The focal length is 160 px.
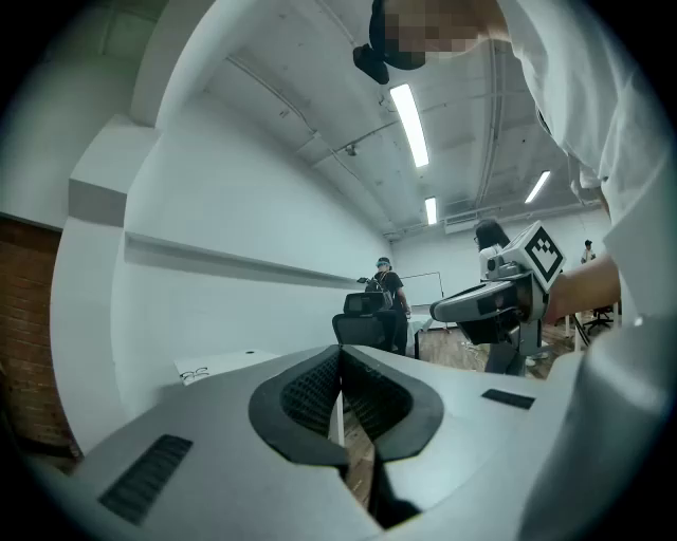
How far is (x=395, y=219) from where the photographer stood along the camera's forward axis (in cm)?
416.9

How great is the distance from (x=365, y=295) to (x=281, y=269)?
0.95 meters

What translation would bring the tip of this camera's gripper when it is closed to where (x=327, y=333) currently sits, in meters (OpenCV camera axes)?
(-0.154, 0.817, 1.958)

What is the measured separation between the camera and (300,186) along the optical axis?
192.8 centimetres

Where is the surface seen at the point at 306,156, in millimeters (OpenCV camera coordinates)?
(-471, -1657, 2055)

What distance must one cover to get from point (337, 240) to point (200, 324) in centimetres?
201.5

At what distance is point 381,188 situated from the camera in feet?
9.94

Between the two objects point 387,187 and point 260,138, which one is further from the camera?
point 387,187

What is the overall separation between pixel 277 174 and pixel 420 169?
2537 millimetres

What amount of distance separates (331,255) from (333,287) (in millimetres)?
497

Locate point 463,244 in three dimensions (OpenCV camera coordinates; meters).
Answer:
(3.740, -0.731, 4.034)

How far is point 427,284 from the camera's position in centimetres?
413.4

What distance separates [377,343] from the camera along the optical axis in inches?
45.54

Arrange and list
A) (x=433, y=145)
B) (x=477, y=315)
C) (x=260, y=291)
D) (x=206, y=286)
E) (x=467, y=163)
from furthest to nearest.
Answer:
(x=467, y=163) → (x=433, y=145) → (x=260, y=291) → (x=206, y=286) → (x=477, y=315)

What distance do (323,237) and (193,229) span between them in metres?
1.51

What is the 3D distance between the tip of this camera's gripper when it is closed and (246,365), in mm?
972

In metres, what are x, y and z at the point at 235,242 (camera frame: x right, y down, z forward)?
(-0.817, -0.212, 1.138)

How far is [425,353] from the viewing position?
2482 millimetres

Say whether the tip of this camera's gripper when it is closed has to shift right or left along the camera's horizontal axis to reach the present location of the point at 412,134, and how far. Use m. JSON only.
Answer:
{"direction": "right", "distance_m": 0.880}

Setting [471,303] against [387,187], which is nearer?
[471,303]

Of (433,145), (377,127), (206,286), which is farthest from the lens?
(433,145)

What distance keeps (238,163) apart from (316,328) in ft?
6.57

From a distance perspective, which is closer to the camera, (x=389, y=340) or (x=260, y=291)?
(x=389, y=340)

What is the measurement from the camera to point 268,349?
1337 mm

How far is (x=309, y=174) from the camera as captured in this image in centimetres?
213.0

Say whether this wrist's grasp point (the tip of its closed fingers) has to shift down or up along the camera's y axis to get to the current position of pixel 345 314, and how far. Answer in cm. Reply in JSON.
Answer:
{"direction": "down", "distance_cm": 29.9}

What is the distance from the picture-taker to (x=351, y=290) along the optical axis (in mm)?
2785
